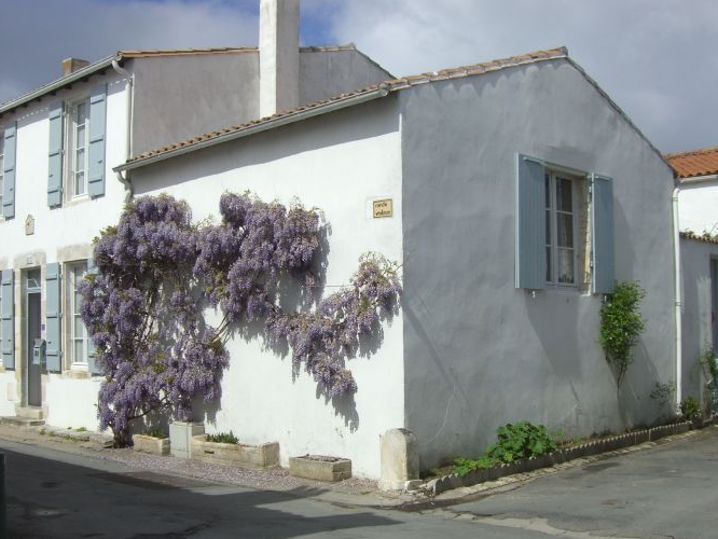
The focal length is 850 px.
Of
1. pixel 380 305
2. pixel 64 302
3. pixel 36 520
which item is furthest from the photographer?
pixel 64 302

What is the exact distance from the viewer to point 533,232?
10.9m

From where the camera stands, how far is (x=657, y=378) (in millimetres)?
13293

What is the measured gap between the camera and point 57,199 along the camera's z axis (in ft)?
49.7

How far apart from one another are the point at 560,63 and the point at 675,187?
144 inches

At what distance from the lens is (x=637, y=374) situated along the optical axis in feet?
42.2

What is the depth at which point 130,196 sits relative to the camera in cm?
1343

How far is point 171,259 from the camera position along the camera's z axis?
483 inches

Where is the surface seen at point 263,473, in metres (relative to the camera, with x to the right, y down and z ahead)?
(-1.17, 2.50, 10.43)

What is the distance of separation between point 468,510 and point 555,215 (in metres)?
4.95

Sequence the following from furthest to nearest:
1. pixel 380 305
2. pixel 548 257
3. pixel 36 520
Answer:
pixel 548 257
pixel 380 305
pixel 36 520

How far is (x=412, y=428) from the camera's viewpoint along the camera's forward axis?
9.28 m

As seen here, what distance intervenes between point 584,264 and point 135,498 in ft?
22.4

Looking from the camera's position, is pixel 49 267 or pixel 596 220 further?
pixel 49 267

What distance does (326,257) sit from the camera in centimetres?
1031

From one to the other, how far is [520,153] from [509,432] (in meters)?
3.54

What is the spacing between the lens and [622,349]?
12.2 m

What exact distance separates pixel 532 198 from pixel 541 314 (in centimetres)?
152

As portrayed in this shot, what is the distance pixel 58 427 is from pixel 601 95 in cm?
1053

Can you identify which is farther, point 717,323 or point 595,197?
point 717,323

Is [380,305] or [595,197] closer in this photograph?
[380,305]

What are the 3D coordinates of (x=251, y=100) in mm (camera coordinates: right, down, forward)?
(-1923, -3026, 15419)

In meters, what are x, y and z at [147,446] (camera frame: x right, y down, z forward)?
(-3.05, 2.56, 12.33)
